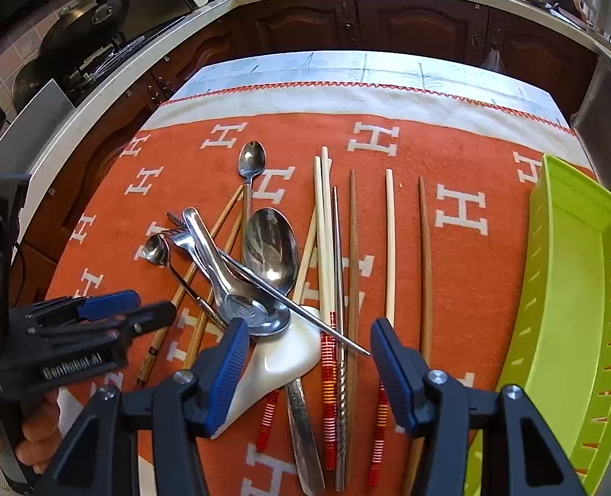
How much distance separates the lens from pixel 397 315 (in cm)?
16.9

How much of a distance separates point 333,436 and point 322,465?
1.01 inches

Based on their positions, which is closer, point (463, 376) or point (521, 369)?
point (521, 369)

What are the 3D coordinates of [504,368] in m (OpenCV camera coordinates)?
(0.130, 0.078, 0.131)

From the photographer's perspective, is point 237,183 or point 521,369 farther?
point 237,183

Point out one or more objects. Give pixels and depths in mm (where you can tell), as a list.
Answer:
- orange cloth (478, 266): 172 mm
- thin metal chopstick (309, 317): 163 mm
- steel ladle spoon (246, 306): 175 mm
- large steel spoon (273, 248): 190 mm
- white ceramic spoon (281, 359): 153 mm
- green tray (577, 301)

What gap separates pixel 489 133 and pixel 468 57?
22.59 inches

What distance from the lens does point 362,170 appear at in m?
0.231

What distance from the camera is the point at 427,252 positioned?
0.590ft

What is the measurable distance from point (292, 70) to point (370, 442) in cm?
45.2

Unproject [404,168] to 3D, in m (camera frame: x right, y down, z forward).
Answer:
(0.087, -0.070, 0.224)

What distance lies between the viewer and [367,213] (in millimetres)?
210

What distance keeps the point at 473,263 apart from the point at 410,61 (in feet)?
1.098

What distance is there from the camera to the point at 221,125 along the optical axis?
306mm

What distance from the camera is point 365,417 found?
0.467 ft

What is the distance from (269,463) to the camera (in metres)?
0.137

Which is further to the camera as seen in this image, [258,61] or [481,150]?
[258,61]

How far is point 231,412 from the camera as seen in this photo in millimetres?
149
